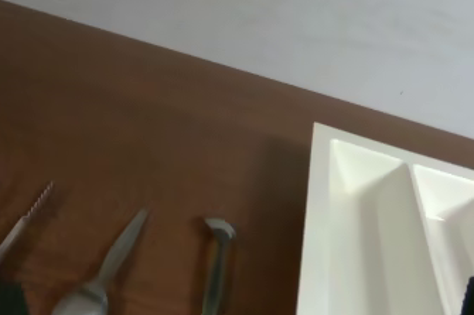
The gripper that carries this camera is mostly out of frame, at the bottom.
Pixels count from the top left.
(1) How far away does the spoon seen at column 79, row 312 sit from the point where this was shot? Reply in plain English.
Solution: Close to 255 mm.
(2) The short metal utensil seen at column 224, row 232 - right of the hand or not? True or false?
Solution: false
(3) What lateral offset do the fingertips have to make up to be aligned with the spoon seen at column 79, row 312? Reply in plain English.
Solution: Approximately 94 mm left.
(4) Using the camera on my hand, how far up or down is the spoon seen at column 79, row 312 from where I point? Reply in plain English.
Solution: Jog 127 mm down.
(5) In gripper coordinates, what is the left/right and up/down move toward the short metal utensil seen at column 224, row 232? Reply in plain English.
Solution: Move the gripper 19 mm left and 147 mm down.
